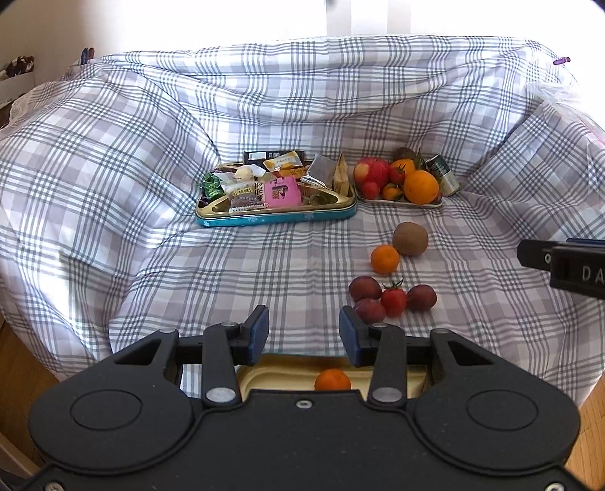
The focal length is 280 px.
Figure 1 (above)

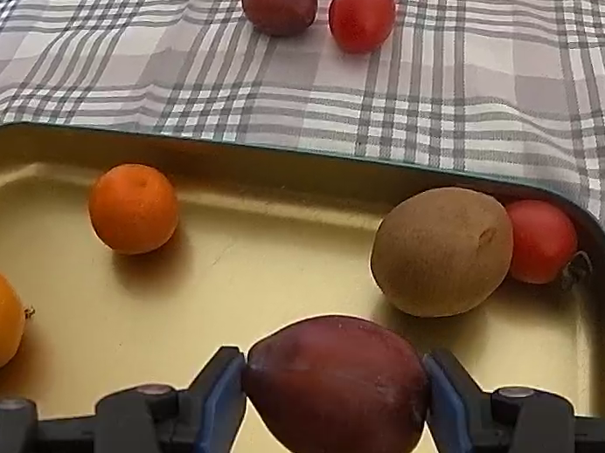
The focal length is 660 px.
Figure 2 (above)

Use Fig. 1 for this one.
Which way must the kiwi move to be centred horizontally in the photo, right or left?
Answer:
Left.
